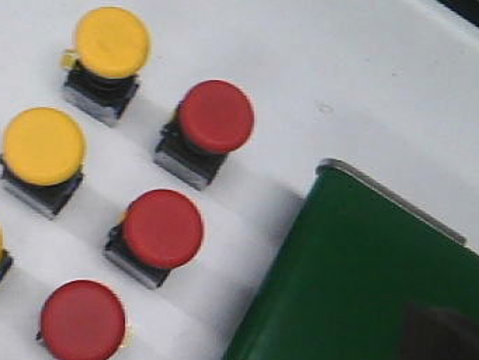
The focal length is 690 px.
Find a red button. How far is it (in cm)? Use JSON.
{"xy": [84, 318], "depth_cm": 30.2}
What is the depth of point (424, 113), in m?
0.45
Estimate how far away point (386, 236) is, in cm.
34.3
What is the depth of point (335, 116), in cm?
43.5
